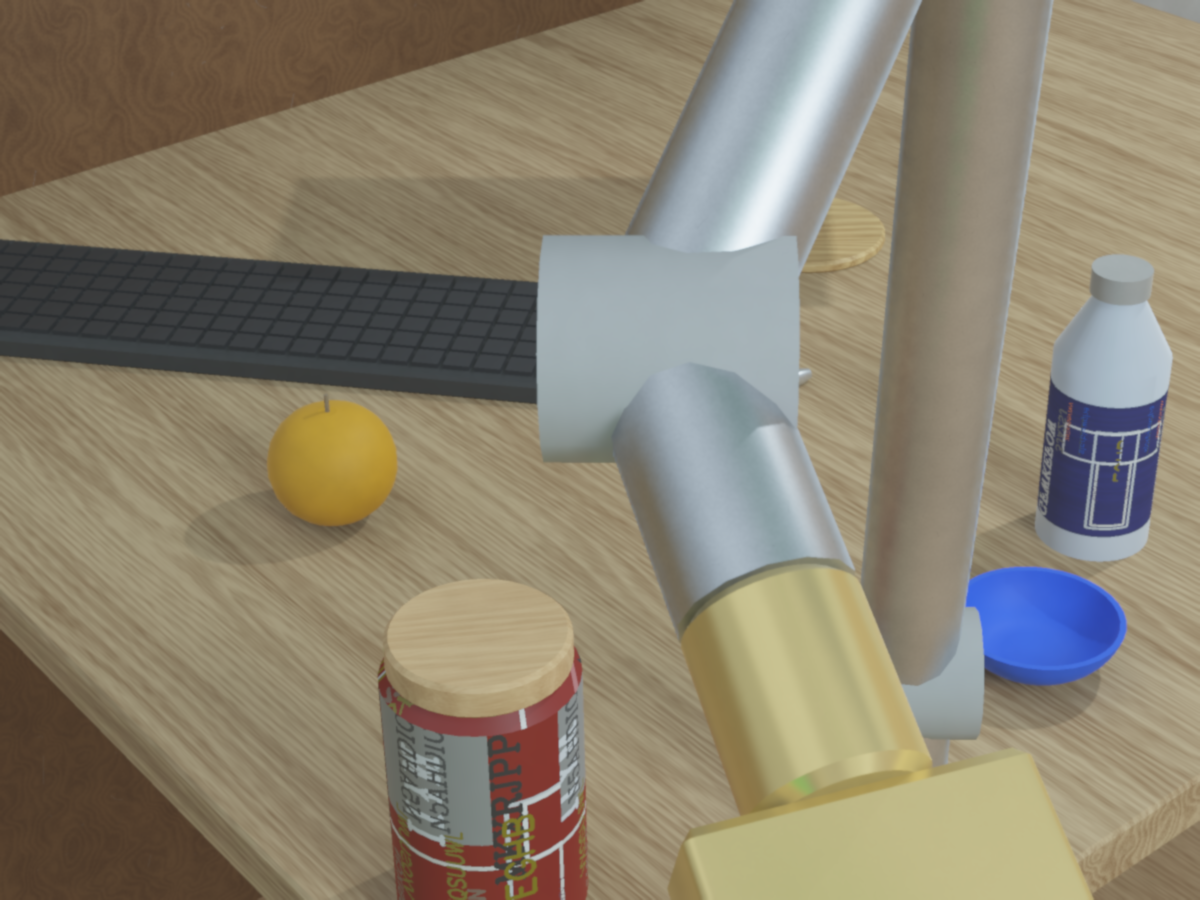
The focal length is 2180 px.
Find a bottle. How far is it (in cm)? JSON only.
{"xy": [1104, 418], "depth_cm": 108.7}
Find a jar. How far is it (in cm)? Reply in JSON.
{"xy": [484, 745], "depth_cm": 83.3}
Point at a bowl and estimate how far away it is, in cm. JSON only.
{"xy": [1045, 624], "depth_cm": 107.8}
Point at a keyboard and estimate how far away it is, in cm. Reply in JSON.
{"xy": [270, 320], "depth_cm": 133.7}
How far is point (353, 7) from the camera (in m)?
1.663
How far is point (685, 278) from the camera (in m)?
0.486
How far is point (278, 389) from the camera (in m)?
1.299
